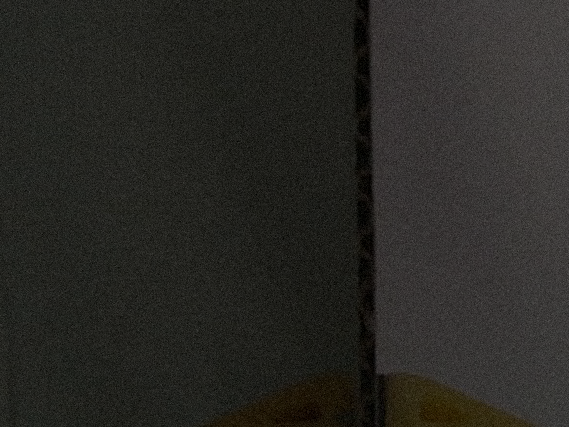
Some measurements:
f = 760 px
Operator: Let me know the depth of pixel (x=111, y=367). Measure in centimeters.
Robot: 16.3 cm.
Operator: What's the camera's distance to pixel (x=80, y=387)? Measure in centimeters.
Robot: 17.0 cm.
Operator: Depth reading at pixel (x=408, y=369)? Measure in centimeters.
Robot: 24.6 cm.
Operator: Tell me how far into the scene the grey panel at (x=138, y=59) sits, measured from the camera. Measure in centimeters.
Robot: 14.5 cm.
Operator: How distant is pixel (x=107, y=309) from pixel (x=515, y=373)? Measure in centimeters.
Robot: 16.0 cm.
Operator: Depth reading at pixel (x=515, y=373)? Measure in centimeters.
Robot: 26.4 cm.
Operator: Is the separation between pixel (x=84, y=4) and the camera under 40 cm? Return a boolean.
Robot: True
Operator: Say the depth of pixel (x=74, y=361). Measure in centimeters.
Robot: 17.0 cm.
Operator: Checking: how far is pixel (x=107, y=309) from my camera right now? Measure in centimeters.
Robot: 16.2 cm.
